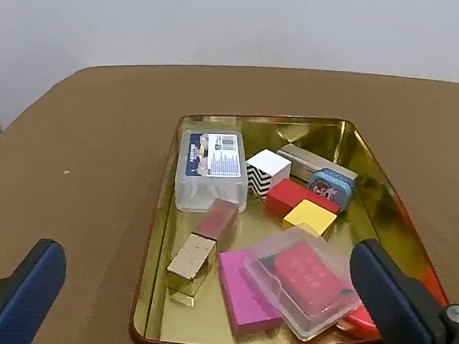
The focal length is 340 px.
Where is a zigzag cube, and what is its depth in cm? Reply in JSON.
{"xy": [267, 177], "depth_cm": 28.7}
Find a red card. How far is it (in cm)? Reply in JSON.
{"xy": [301, 279], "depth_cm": 18.8}
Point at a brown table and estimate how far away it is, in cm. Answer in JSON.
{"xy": [99, 166], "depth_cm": 35.4}
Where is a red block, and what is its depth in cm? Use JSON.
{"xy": [292, 198], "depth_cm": 27.4}
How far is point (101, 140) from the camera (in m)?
0.40
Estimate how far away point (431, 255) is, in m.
0.23
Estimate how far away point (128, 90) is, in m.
0.53
